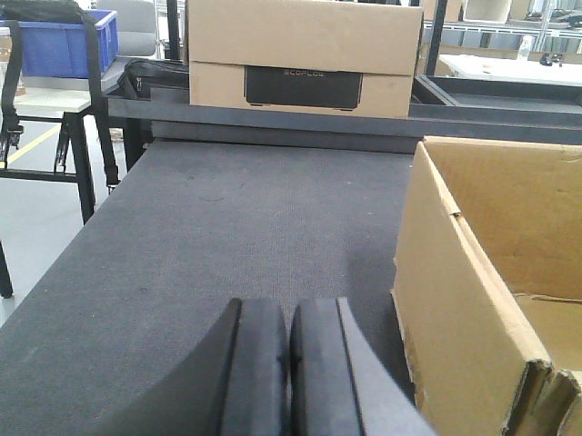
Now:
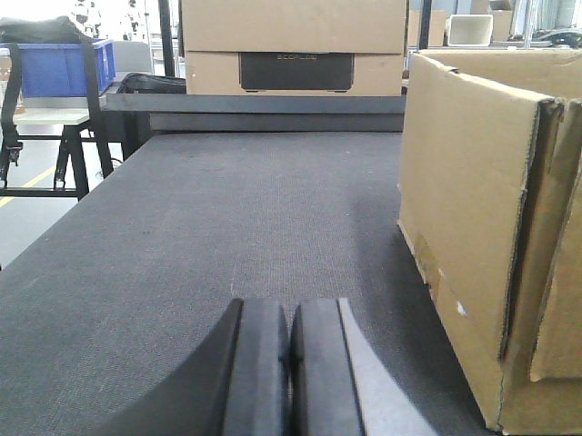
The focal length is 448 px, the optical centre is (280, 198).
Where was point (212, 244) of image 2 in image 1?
[208, 311]
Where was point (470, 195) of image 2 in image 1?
[458, 366]
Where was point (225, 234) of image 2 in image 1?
[222, 298]
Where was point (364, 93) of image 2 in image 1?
[370, 113]
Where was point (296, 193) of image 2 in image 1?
[293, 241]
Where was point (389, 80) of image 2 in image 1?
[397, 101]
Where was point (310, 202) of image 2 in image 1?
[307, 254]
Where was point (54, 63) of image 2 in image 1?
[55, 43]
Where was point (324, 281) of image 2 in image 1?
hidden
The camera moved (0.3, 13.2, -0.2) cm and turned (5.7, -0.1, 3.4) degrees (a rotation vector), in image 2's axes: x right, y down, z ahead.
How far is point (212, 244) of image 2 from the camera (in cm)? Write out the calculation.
Same point in image 1: (208, 311)
Lens distortion: small
Corrected for the turn = (208, 311) rotated by (-5.7, 0.1, -3.4) degrees = (215, 364)
Shift in y = 364 - 244 = 120 px
Pixels from centre = 364 - 198 = 166 px
Depth = (focal length × move down - pixels from centre × move ahead) / shift = (448 × 13.2 - 166 × (-0.2)) / 120 = (5913.6 - (-33.2)) / 120 = 5946.8 / 120 = 49.6 cm
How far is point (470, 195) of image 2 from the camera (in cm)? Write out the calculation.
Same point in image 1: (458, 366)
Lens distortion: small
Corrected for the turn = (458, 366) rotated by (-5.7, 0.1, -3.4) degrees = (478, 408)
Shift in y = 408 - 195 = 213 px
Pixels from centre = 408 - 198 = 210 px
Depth = (focal length × move down - pixels from centre × move ahead) / shift = (448 × 13.2 - 210 × (-0.2)) / 213 = (5913.6 - (-42)) / 213 = 5955.6 / 213 = 28.0 cm
